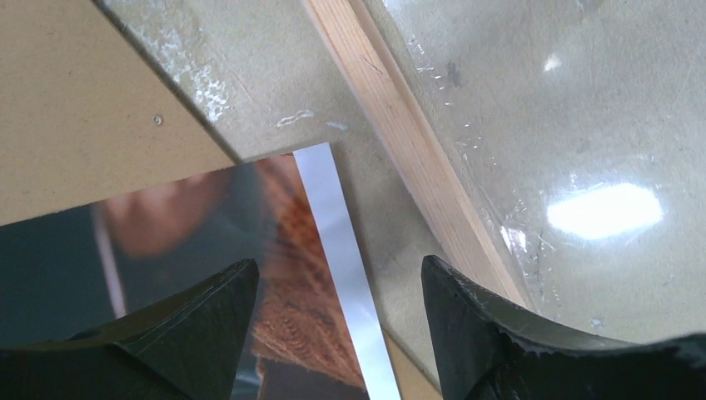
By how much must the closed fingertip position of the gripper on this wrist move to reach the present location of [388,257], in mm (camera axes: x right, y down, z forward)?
(22, 1, 23)

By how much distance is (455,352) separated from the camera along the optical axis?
0.102m

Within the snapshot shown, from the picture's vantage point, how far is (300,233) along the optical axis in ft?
0.546

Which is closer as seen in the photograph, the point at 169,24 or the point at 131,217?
the point at 169,24

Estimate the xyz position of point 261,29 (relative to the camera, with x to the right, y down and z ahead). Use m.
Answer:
(-0.040, -0.072, 0.148)

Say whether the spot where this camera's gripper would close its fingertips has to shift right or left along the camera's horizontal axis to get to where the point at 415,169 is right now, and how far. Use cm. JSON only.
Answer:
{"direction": "right", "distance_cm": 3.3}

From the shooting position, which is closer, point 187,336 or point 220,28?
point 187,336

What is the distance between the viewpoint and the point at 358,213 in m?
0.166

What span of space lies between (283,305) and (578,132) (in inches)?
6.14

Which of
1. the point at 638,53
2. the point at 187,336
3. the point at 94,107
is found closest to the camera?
the point at 187,336

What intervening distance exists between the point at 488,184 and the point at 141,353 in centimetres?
13.9

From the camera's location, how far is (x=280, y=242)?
17.0cm

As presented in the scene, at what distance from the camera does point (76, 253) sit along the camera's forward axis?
0.598ft

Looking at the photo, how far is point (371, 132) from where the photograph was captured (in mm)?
156

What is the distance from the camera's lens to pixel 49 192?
0.570 ft

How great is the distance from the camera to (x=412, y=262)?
0.171 m

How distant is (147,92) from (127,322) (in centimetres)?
11.4

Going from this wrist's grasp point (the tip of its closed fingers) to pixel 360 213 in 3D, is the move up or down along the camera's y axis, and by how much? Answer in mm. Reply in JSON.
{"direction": "up", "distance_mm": 20}

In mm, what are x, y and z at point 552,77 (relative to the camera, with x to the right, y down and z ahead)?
(78, -51, 143)

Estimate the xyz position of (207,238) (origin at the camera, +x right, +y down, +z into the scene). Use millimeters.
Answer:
(-73, 17, 173)

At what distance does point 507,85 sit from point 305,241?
11.0 cm

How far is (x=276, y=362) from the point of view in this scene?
190mm

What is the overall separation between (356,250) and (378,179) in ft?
0.113

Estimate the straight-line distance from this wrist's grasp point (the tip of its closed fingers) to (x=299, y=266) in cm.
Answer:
3.2

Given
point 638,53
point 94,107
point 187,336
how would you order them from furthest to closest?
point 94,107 → point 638,53 → point 187,336

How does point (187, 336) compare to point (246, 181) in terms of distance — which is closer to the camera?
point (187, 336)

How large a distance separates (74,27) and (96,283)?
4.86 inches
